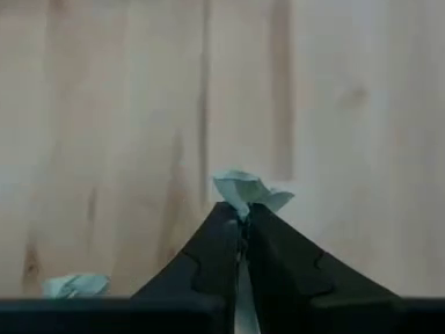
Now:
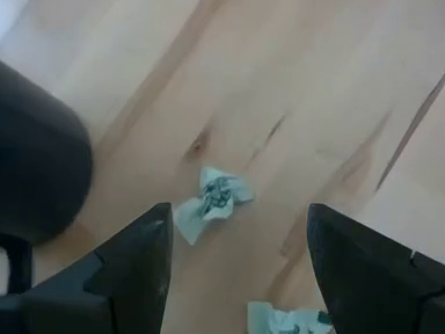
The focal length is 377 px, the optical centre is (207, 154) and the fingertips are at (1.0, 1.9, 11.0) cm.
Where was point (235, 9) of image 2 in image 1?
out of view
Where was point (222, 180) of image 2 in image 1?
[69, 286]
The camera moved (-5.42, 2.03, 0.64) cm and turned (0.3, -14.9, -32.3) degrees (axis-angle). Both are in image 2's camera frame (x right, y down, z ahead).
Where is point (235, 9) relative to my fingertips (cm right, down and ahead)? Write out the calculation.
Same point in image 1: out of view, so can't triangulate
Depth ≈ 23.1 cm
Right of the camera = (x − centre x) × depth ÷ focal length = (235 − 207) × 23.1 ÷ 377 = 1.7 cm
Down from the camera = (y − centre y) × depth ÷ focal length = (9 − 154) × 23.1 ÷ 377 = -8.9 cm
From the fingertips = (right, down, depth) − fingertips = (1.7, -8.9, 23.1) − (1.0, 1.9, 11.0) = (0.7, -10.8, 12.1) cm
Between the fingers? no
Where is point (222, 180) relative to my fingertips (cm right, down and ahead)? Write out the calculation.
Same point in image 1: (69, 286)
Lens distortion: small
With the camera's turn undone = (69, 286) rotated by (-0.3, 14.9, 32.3) degrees = (123, 216)
Parallax in x = 123 − 222 = -99 px
Pixels from centre = 123 − 207 = -84 px
Depth = (focal length × move right − pixels from centre × move ahead) ÷ parallax = (377 × (-5.42) − (-84) × 0.64) ÷ (-99) = (-2043.34 − (-53.76)) ÷ (-99) = -1989.58 ÷ (-99) = 20.1 cm
Right of the camera = (x − centre x) × depth ÷ focal length = (222 − 207) × 20.1 ÷ 377 = 0.8 cm
Down from the camera = (y − centre y) × depth ÷ focal length = (180 − 154) × 20.1 ÷ 377 = 1.4 cm
From the fingertips = (right, down, depth) − fingertips = (0.8, 1.4, 20.1) − (1.0, 1.9, 11.0) = (-0.2, -0.5, 9.1) cm
Between the fingers? no
